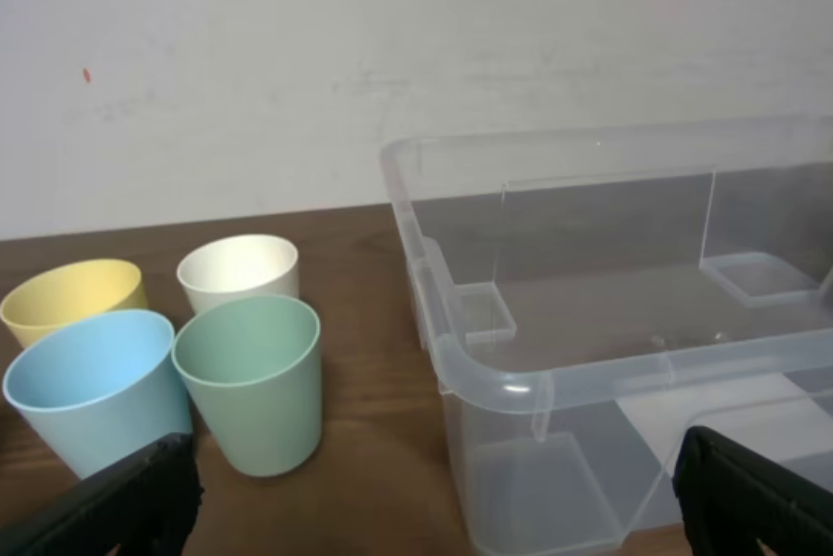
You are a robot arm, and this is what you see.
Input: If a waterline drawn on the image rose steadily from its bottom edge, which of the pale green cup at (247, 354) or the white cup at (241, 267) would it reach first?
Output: the pale green cup
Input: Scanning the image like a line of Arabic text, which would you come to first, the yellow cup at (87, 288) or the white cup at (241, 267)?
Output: the white cup
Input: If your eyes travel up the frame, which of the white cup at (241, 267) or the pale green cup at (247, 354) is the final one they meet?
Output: the white cup
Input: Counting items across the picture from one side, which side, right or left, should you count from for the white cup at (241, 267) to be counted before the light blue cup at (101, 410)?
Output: right
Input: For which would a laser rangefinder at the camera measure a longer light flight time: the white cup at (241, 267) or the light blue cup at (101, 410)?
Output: the white cup
